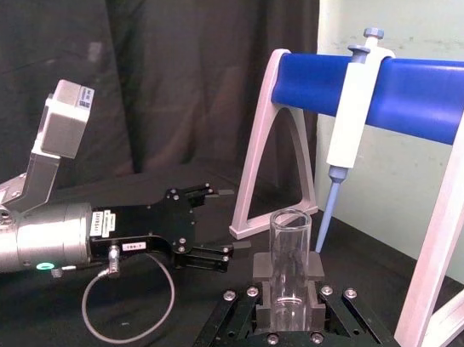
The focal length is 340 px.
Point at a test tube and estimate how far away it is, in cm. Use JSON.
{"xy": [287, 273], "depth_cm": 14.3}
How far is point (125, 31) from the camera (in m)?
0.66
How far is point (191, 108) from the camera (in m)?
0.79
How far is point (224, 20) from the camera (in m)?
0.76
